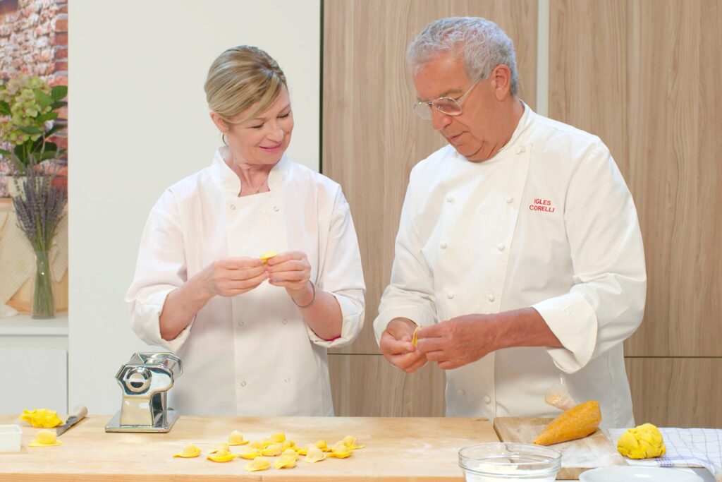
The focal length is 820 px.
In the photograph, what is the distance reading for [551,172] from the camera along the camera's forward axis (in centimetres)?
188

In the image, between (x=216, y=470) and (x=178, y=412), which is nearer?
(x=216, y=470)

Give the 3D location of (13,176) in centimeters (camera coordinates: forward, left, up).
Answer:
(294, 125, 23)

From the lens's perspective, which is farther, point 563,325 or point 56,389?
point 56,389

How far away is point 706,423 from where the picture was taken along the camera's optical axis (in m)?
2.71

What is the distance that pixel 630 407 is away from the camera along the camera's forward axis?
6.57 ft

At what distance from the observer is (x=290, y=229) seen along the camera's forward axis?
2004 millimetres

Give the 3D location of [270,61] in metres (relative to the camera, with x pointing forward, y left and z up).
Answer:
(1.93, 0.21, 0.43)

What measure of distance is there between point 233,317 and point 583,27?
1.50 metres

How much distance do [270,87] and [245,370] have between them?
26.6 inches

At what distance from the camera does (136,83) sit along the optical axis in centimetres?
259

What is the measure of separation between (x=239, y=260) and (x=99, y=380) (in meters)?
1.17

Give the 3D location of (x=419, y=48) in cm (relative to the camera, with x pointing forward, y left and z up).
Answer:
(181, -13, 43)

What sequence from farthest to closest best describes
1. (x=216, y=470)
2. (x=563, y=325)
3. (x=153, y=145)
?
(x=153, y=145)
(x=563, y=325)
(x=216, y=470)

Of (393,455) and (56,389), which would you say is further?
(56,389)

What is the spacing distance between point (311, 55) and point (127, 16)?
59 cm

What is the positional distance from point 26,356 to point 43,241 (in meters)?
0.41

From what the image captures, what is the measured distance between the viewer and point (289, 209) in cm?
201

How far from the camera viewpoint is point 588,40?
2637mm

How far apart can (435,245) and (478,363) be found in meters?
0.30

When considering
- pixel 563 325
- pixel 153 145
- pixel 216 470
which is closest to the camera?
pixel 216 470

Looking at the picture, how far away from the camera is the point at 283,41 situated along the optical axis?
102 inches

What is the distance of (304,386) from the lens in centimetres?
198
